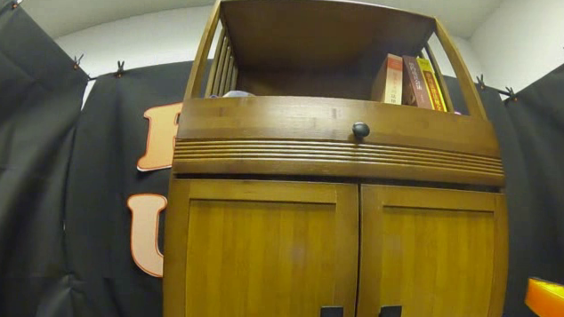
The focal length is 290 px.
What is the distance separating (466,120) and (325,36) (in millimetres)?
522

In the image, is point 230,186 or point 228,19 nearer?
point 230,186

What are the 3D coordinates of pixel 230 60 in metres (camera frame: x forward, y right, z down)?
(0.872, -0.158, -0.369)

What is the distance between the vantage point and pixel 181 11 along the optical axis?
1.616m

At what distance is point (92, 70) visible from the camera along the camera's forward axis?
127.3 cm

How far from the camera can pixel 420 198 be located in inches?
15.78

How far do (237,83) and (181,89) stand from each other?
0.301 m

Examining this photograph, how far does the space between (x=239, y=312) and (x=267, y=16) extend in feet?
2.685

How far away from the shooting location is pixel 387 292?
13.82 inches

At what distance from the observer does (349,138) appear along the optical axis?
1.437ft

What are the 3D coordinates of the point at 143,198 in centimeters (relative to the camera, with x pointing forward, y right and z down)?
(90.2, -48.3, 14.0)

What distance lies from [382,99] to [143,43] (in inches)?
56.11

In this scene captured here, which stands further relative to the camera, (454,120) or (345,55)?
(345,55)

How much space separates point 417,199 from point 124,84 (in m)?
1.302

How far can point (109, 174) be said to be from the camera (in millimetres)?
968

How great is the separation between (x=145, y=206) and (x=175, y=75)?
66.6 cm

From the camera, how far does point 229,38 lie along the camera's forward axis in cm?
81.9

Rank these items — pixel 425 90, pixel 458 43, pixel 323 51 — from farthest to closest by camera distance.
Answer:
1. pixel 458 43
2. pixel 323 51
3. pixel 425 90

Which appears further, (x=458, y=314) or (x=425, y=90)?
(x=425, y=90)

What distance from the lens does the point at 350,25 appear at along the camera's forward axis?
29.00 inches

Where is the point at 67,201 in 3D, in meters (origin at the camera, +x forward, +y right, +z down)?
(0.838, -0.803, 0.132)

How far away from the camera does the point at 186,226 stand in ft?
1.256

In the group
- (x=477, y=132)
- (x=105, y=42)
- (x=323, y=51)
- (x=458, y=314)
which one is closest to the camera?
(x=458, y=314)
